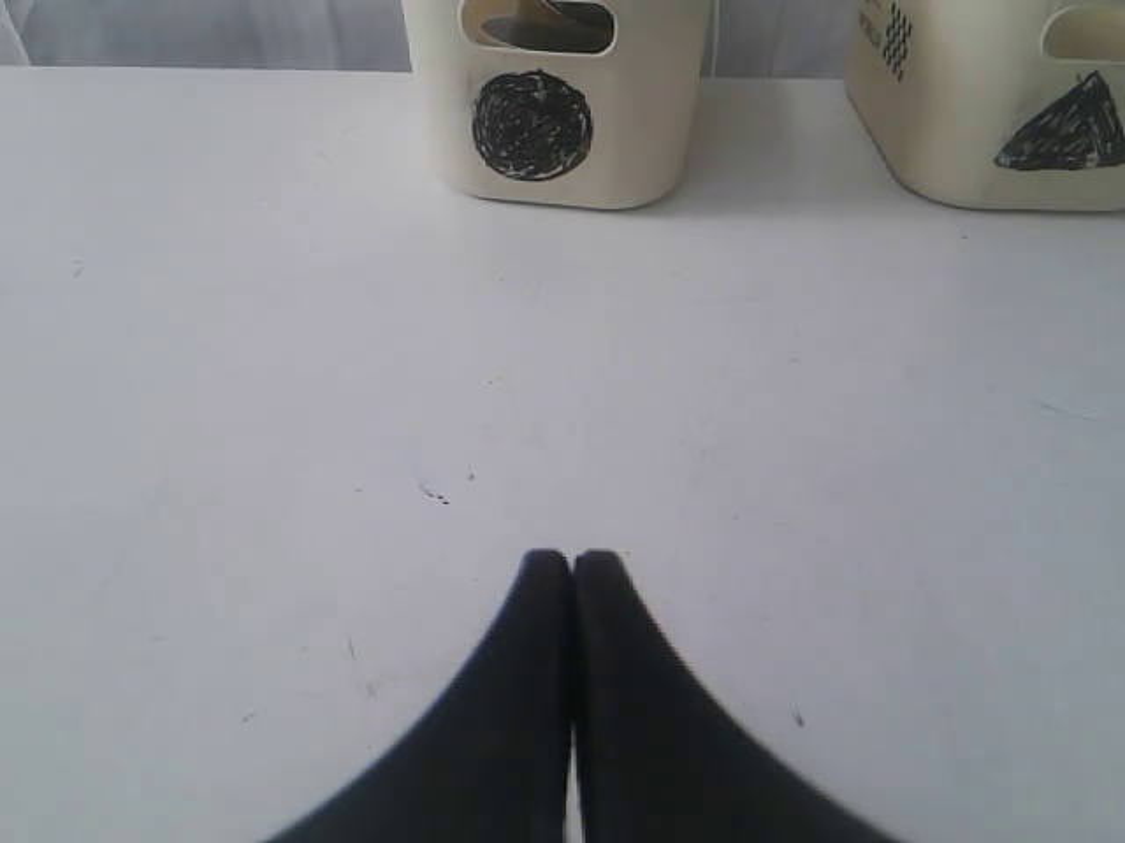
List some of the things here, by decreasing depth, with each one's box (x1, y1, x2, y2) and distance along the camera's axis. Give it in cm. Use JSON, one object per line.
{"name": "beige plastic bin", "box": [403, 0, 710, 209], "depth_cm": 45.2}
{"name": "beige plastic bin", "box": [847, 0, 1125, 211], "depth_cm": 44.5}

